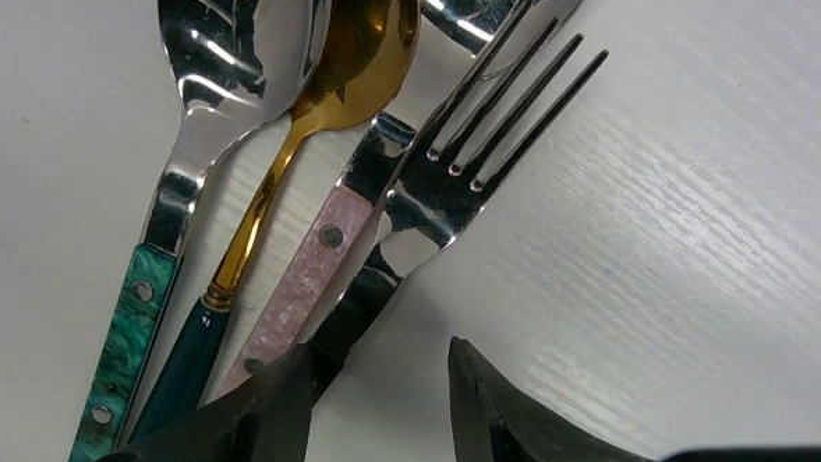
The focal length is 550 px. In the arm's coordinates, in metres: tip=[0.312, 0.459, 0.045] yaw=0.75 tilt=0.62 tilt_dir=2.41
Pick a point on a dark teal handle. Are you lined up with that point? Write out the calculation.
Dark teal handle: at (357, 25)
Spot straight below the gripper: (383, 340)
Gap right in the picture ~ -0.003 m
Gap up in the picture ~ 0.082 m
Picture right, in the arm's axes = (cos(yaw), sin(yaw)) = (cos(0.75), sin(0.75)) = (0.732, 0.682)
Picture up, in the arm's axes = (-sin(yaw), cos(yaw)) = (-0.682, 0.732)
Move = gap right * picture right + gap up * picture up = -0.003 * (0.732, 0.682) + 0.082 * (-0.682, 0.732) = (-0.058, 0.058) m
New position = tip + move = (0.312, 0.459) + (-0.058, 0.058) = (0.254, 0.517) m
Distance to move = sqrt((-0.058)**2 + 0.058**2) = 0.082 m
Lined up (within 0.02 m)? 0.082 >= 0.02, so no
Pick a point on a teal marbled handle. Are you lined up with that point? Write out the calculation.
Teal marbled handle: at (134, 320)
Spot straight below the gripper: (383, 340)
Gap right in the picture ~ -0.071 m
Gap up in the picture ~ 0.007 m
Picture right, in the arm's axes = (cos(yaw), sin(yaw)) = (cos(0.75), sin(0.75)) = (0.732, 0.682)
Picture up, in the arm's axes = (-sin(yaw), cos(yaw)) = (-0.682, 0.732)
Move = gap right * picture right + gap up * picture up = -0.071 * (0.732, 0.682) + 0.007 * (-0.682, 0.732) = (-0.057, -0.043) m
New position = tip + move = (0.312, 0.459) + (-0.057, -0.043) = (0.255, 0.416) m
Distance to move = sqrt((-0.057)**2 + (-0.043)**2) = 0.071 m
Lined up (within 0.02 m)? 0.071 >= 0.02, so no
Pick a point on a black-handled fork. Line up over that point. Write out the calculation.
Black-handled fork: at (425, 201)
Spot straight below the gripper: (383, 340)
Gap right in the picture ~ 0.013 m
Gap up in the picture ~ 0.040 m
Picture right, in the arm's axes = (cos(yaw), sin(yaw)) = (cos(0.75), sin(0.75)) = (0.732, 0.682)
Picture up, in the arm's axes = (-sin(yaw), cos(yaw)) = (-0.682, 0.732)
Move = gap right * picture right + gap up * picture up = 0.013 * (0.732, 0.682) + 0.040 * (-0.682, 0.732) = (-0.018, 0.038) m
New position = tip + move = (0.312, 0.459) + (-0.018, 0.038) = (0.294, 0.497) m
Distance to move = sqrt((-0.018)**2 + 0.038**2) = 0.042 m
Lined up before the move (within 0.02 m)? 0.042 >= 0.02, so no
